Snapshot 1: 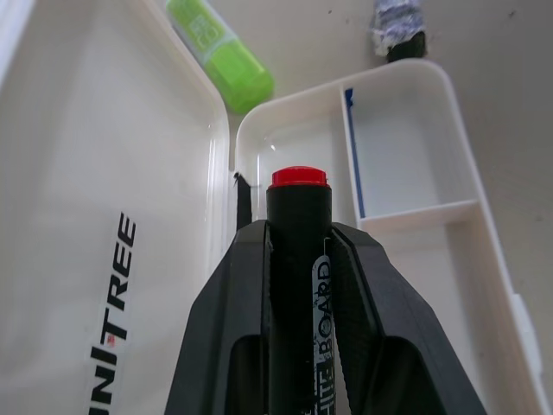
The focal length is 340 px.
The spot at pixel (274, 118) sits 21.8 cm from the camera.
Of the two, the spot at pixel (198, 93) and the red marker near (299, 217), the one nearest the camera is the red marker near (299, 217).
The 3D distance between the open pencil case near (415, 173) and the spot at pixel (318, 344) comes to 10.9 cm.
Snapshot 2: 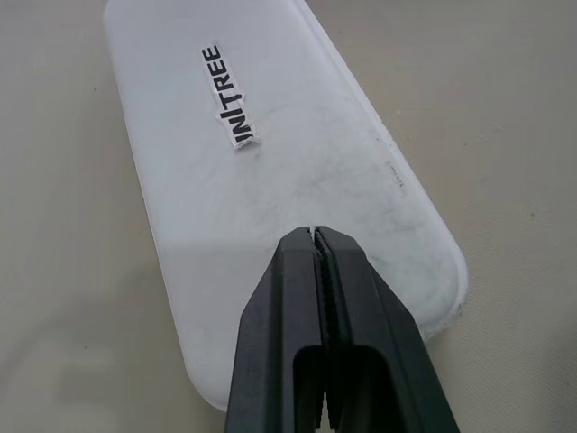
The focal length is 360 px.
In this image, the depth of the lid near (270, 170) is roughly 11.2 cm.
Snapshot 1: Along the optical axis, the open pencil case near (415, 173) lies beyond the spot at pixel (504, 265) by 3.2 cm.
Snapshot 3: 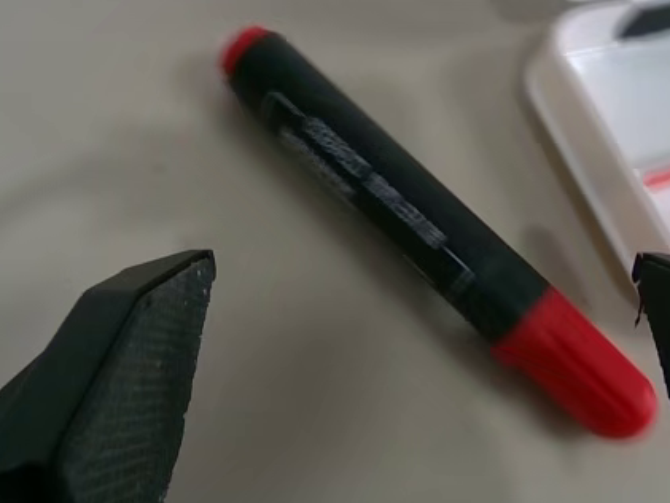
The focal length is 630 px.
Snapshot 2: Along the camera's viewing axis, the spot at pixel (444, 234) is 9.3 cm out.
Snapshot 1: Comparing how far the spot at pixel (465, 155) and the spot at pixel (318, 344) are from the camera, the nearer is the spot at pixel (318, 344).
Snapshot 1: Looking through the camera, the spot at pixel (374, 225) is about 15.9 cm away.
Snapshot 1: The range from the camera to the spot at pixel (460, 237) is 15.0 cm.
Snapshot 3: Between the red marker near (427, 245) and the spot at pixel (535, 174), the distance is 4.3 cm.
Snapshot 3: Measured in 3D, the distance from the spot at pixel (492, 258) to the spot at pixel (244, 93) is 6.9 cm.
